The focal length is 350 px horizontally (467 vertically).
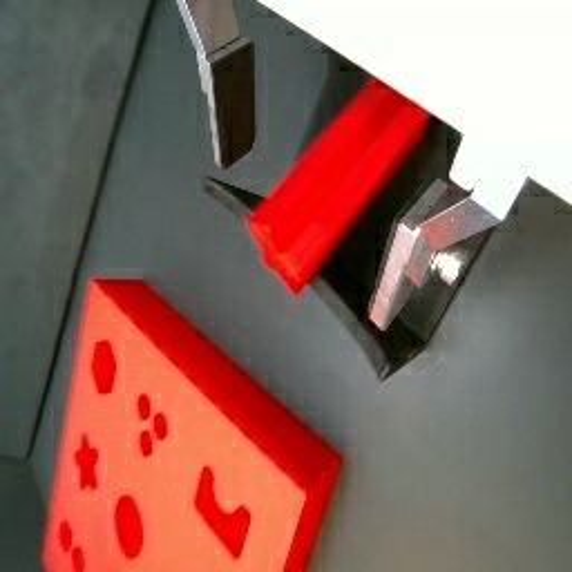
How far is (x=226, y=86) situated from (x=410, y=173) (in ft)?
0.39

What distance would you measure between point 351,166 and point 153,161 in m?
0.23

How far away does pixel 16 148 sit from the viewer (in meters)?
0.35

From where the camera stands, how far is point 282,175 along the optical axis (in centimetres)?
25.1

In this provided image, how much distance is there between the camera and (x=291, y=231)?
153 millimetres

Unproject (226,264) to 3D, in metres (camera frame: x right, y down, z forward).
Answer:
(-0.042, -0.014, 0.280)

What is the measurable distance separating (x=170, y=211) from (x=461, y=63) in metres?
0.28

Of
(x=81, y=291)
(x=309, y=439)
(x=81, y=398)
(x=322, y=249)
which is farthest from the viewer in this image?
(x=81, y=291)

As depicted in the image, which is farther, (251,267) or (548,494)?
(251,267)

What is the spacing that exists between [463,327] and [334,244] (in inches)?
3.39

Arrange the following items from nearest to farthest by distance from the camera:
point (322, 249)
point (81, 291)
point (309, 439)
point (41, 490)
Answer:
1. point (322, 249)
2. point (309, 439)
3. point (81, 291)
4. point (41, 490)

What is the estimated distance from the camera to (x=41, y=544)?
420 mm

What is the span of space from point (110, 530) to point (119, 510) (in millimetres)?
14

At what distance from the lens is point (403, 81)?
76 millimetres

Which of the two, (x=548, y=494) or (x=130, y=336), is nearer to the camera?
(x=548, y=494)

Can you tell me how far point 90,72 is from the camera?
13.18 inches

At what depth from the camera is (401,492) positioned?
0.20 metres

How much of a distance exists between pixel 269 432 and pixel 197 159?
18.1 cm

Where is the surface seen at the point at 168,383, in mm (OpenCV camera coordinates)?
(-77, 49, 243)

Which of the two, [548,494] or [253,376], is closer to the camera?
[548,494]

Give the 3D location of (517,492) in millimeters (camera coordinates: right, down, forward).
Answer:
(119, 77, 173)

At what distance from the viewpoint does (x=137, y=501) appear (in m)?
0.26

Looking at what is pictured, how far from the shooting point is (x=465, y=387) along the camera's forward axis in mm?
186
